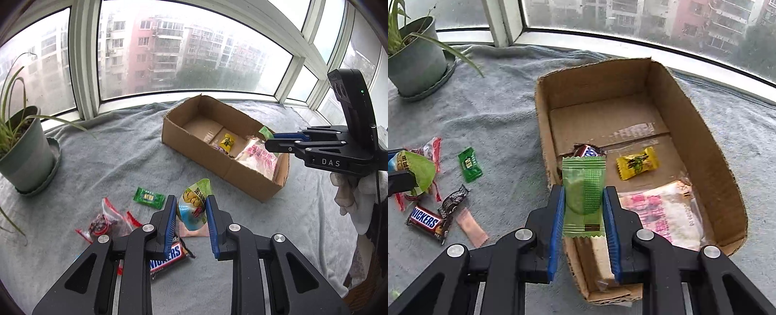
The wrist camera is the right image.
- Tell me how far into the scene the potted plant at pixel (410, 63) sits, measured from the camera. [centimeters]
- 27.1 centimeters or so.
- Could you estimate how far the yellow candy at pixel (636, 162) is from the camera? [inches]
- That's 10.0 inches.
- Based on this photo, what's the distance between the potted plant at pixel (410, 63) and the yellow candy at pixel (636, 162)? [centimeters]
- 39.4 centimeters
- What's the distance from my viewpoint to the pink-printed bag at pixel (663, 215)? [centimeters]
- The pink-printed bag at pixel (663, 215) sits about 19.1 centimeters away.
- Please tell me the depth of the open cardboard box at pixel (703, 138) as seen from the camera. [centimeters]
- It's roughly 22.3 centimeters from the lens.
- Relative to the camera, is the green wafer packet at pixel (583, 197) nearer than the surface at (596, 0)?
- Yes.
